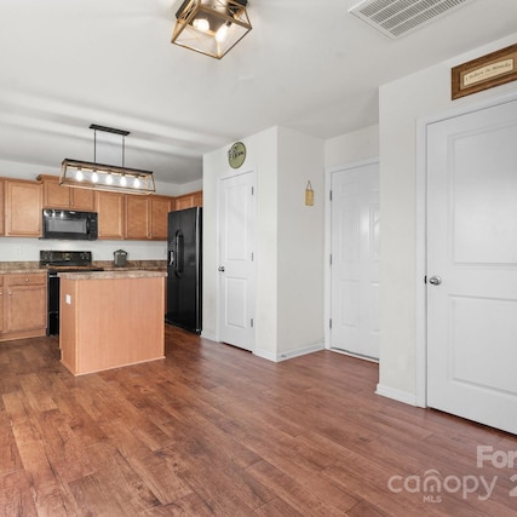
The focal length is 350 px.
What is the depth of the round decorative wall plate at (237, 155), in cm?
421.5
